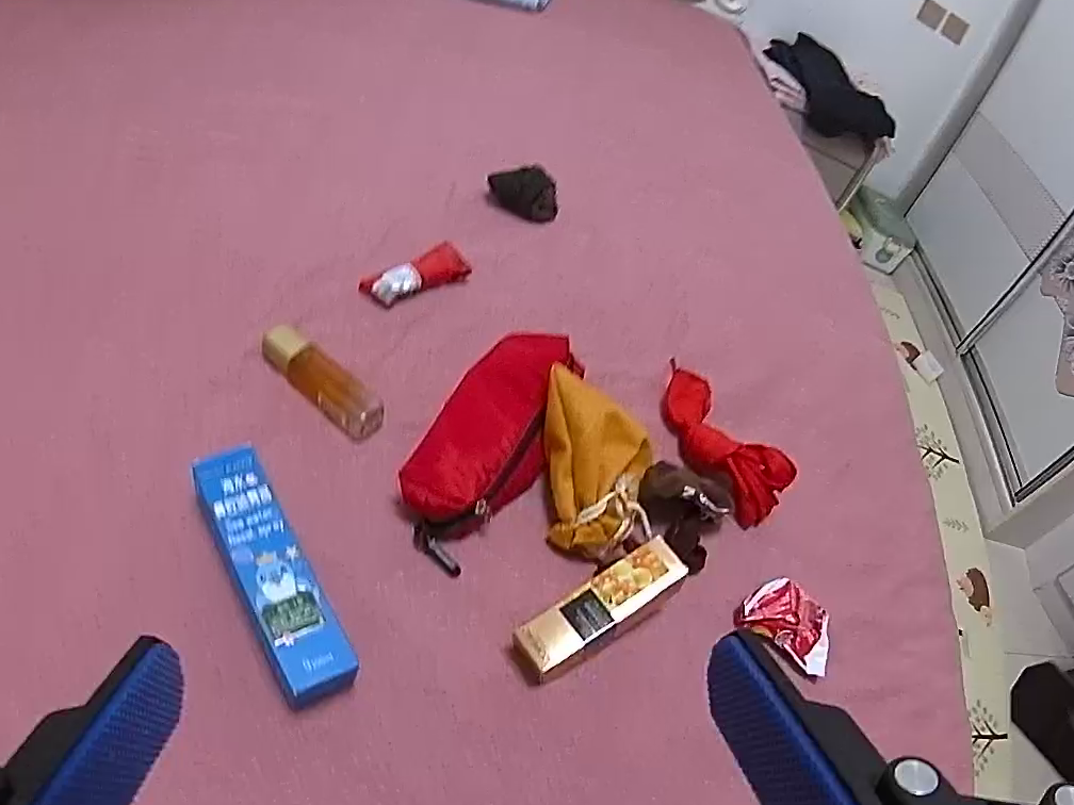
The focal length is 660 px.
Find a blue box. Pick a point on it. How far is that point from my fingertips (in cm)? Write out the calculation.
Where the fingertips would meet: at (442, 628), depth ≈ 13.1 cm
Blue box: at (272, 572), depth ≈ 39.1 cm
Forward = object depth - fingertip depth = 39.1 - 13.1 = 26.0 cm
Right of the fingertips ≈ -10.5 cm
Down from the fingertips ≈ 3.6 cm
Total distance = √(forward² + right² + down²) = √(26.0² + (-10.5)² + 3.6²) = 28.3 cm
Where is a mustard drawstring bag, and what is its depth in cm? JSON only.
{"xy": [586, 454], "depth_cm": 47.2}
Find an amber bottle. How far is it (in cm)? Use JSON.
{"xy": [324, 381], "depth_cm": 51.2}
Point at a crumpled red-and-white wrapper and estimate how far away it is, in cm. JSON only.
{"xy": [784, 615], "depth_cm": 45.4}
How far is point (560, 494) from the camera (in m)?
0.478
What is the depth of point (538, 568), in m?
0.477
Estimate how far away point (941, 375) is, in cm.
154.2
